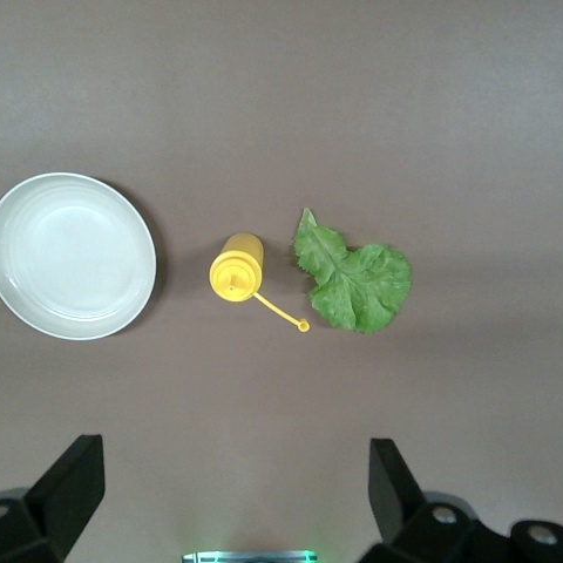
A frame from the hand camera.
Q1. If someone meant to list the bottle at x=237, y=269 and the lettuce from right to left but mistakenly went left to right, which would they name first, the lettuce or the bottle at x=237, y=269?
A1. the bottle

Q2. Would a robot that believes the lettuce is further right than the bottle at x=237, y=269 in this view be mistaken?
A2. no

